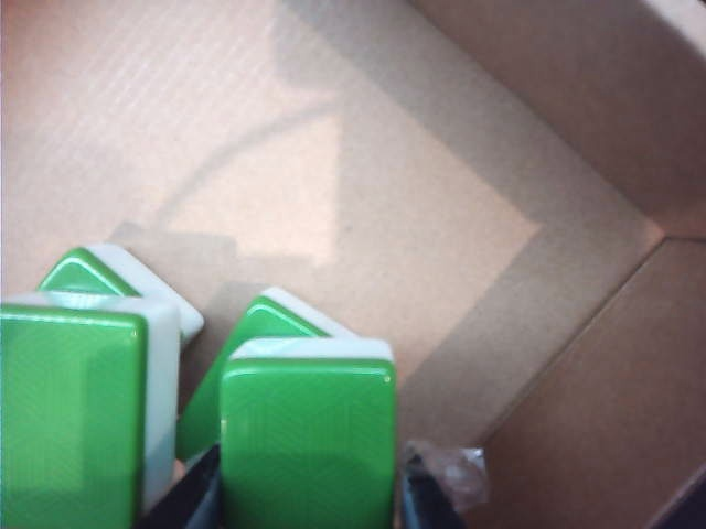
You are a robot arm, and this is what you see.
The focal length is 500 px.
estimated depth of the surface at (33, 489) = 9.1 cm
closer one (the surface at (396, 500), the box floor near (386, 198)) = the surface at (396, 500)
range the box floor near (386, 198) to the surface at (396, 500) = 7.1 cm
measured depth of the green-topped mahjong tile near (310, 431) = 8.8 cm
the surface at (248, 139) camera range = 12.9 cm
the green-topped mahjong tile near (310, 431) to the surface at (677, 107) straight line = 8.0 cm
3D dist the surface at (248, 139) to the surface at (303, 501) = 8.6 cm
